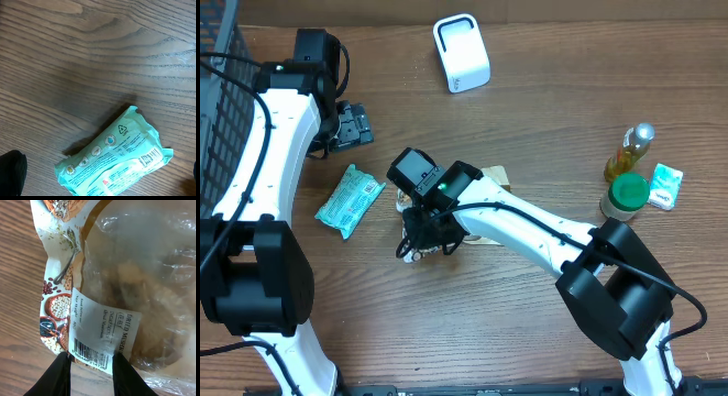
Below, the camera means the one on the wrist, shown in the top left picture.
> Which has the larger depth value, the soft green packet @ 115,154 or the spot at pixel 24,145?
The spot at pixel 24,145.
> I want to know how far the spot at pixel 74,97 is from the camera. [mm] Roughly is fine.
215 mm.
> Depth-wise, which is further back, the spot at pixel 12,132 or the spot at pixel 177,142?
The spot at pixel 12,132.
